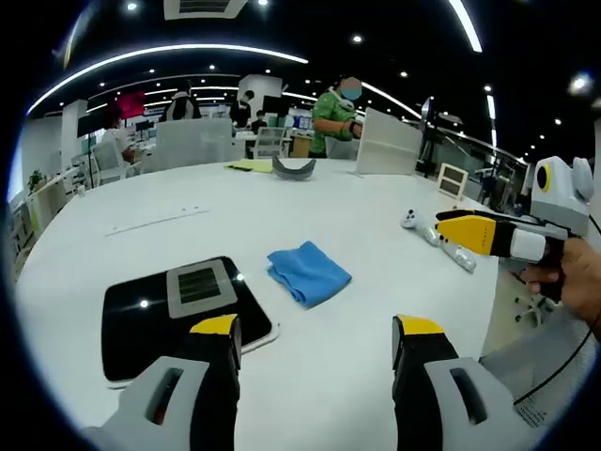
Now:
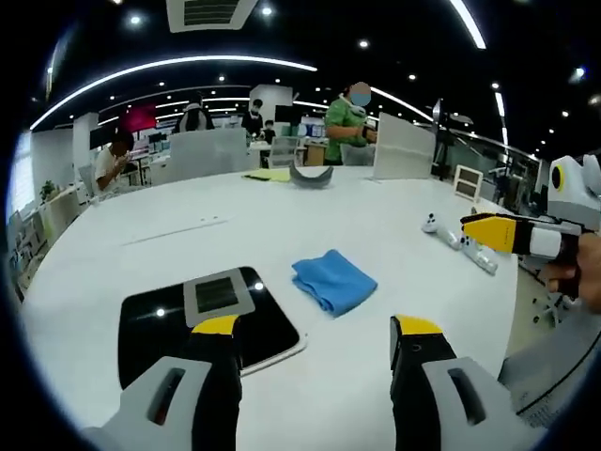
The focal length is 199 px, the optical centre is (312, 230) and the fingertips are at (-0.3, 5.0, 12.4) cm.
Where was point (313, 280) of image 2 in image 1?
[287, 271]
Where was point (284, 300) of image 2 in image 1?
[258, 290]
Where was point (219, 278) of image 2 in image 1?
[201, 268]
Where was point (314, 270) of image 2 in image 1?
[289, 261]
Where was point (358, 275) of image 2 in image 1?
[332, 268]
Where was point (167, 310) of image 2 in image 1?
[151, 301]
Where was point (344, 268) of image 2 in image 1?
[319, 260]
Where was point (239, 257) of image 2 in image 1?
[217, 247]
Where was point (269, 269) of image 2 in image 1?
[246, 259]
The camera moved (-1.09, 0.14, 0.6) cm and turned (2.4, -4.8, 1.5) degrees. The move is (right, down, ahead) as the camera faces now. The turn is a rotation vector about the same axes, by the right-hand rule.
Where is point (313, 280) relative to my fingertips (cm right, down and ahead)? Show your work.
In image 1: (287, 271)
Lens distortion: small
Corrected for the turn = (287, 271) rotated by (-2.4, 4.8, -1.5) degrees = (305, 280)
Shift in x = 305 - 313 = -8 px, too small to triangulate
Depth by eye: about 27.2 cm
Right of the camera: about 0.2 cm
Down from the camera: about 7.0 cm
From the fingertips = (right, down, depth) - fingertips = (0.2, 7.0, 27.2) - (-0.3, 5.0, 12.4) = (0.5, 2.0, 14.8) cm
Between the fingers? no
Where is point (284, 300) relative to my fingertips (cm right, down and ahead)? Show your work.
In image 1: (258, 290)
Lens distortion: small
Corrected for the turn = (258, 290) rotated by (-2.4, 4.8, -1.5) degrees = (277, 299)
Shift in x = 277 - 284 = -7 px, too small to triangulate
Depth by eye: about 24.7 cm
Right of the camera: about -3.6 cm
Down from the camera: about 9.1 cm
From the fingertips = (right, down, depth) - fingertips = (-3.6, 9.1, 24.7) - (-0.3, 5.0, 12.4) = (-3.3, 4.1, 12.3) cm
Between the fingers? no
